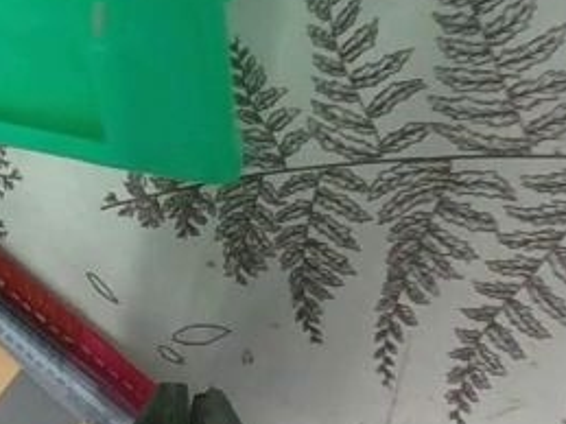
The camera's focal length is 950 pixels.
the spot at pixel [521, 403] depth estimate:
5.7 in.
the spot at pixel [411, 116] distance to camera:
5.7 in.
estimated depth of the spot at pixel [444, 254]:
5.7 in.
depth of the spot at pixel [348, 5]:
5.7 in.
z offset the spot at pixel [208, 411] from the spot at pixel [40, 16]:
0.9 in.
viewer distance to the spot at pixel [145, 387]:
6.0 in.
